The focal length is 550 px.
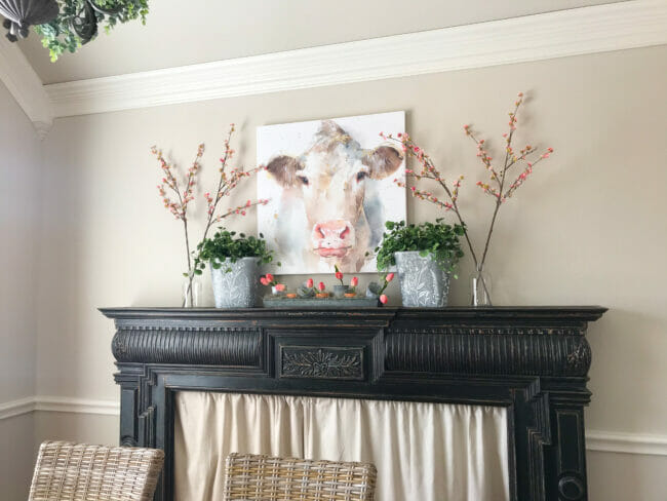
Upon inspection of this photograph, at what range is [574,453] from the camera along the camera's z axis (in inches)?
89.2

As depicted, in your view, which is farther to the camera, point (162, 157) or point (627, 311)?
point (162, 157)

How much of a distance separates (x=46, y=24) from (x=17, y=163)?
209 centimetres

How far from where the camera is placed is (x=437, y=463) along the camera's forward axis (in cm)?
251

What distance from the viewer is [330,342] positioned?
2549 mm

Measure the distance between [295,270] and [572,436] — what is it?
1.49 metres

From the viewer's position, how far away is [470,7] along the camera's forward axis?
8.51 ft

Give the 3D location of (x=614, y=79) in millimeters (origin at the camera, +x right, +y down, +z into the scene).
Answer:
(1285, -782, 2521)

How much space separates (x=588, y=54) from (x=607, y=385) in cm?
151

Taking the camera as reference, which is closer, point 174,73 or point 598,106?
point 598,106

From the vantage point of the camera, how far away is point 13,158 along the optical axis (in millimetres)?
3221

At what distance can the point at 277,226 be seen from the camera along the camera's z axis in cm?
293

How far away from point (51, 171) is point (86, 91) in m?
0.54

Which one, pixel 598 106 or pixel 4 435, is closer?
pixel 598 106

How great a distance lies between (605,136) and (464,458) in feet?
5.26

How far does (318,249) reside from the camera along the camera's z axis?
9.35 feet

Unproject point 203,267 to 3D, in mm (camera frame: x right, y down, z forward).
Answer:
(-678, 88, 2875)

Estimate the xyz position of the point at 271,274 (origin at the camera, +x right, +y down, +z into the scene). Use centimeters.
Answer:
(-32, 12, 285)

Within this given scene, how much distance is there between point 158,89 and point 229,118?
1.61 ft

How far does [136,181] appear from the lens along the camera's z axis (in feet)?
10.6

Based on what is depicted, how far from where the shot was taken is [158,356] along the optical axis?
110 inches
